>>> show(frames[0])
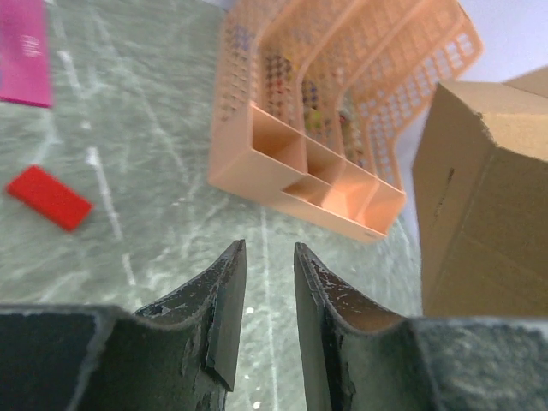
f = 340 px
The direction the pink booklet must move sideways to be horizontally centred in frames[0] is right.
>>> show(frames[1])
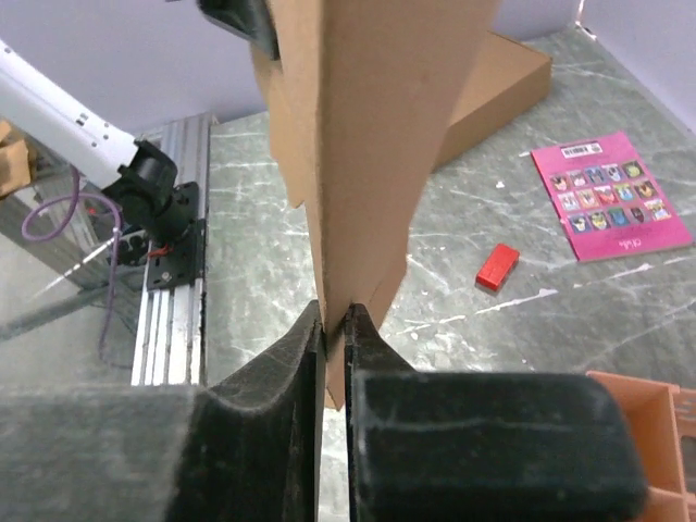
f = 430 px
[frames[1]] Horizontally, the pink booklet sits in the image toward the right.
